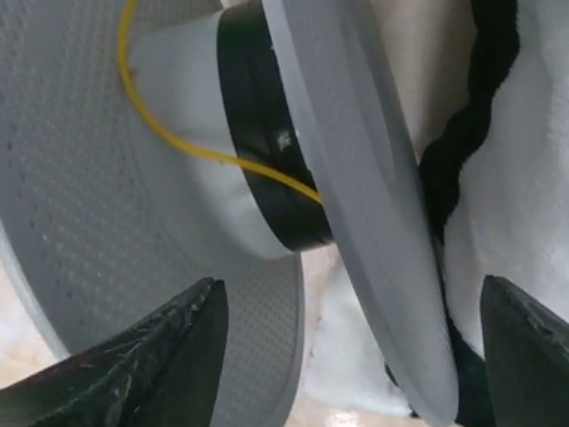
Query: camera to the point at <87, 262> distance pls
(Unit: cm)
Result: 14.6 centimeters
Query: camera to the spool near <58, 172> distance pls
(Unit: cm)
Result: 14.4 centimeters
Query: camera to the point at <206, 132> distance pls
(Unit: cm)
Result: 17.3 centimeters
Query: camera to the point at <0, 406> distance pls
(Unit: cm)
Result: 8.2 centimeters
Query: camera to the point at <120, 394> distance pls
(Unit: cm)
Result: 8.8 centimeters
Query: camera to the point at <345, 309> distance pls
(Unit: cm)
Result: 30.8 centimeters
